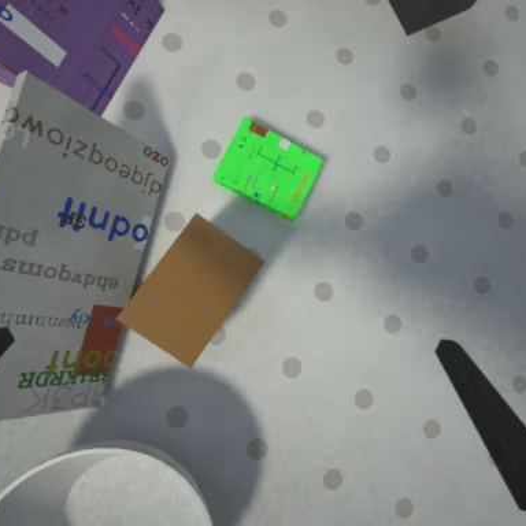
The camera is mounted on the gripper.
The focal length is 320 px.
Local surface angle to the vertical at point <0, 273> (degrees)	42
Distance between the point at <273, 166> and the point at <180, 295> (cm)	9.8
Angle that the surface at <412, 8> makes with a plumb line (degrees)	0
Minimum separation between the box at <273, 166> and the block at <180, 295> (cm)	3.0
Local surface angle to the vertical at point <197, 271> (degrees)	90
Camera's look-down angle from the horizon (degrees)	81
